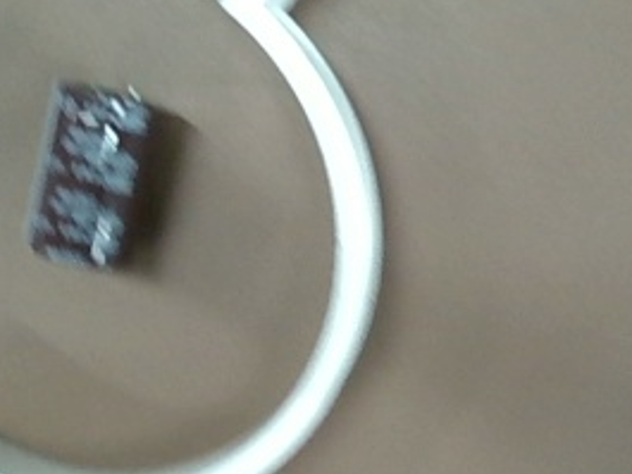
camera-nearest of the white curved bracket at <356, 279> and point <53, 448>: The white curved bracket at <356, 279>
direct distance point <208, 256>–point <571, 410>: 0.112 m
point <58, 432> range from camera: 0.285 m
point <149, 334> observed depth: 0.276 m
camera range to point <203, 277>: 0.271 m
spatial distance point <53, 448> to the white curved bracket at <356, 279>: 0.116 m
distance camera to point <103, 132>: 0.247 m
